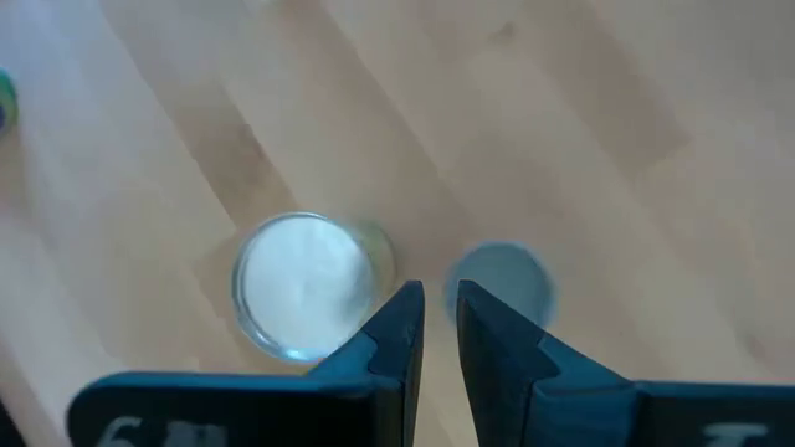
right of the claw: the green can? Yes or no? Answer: no
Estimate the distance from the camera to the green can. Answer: 31.2 cm
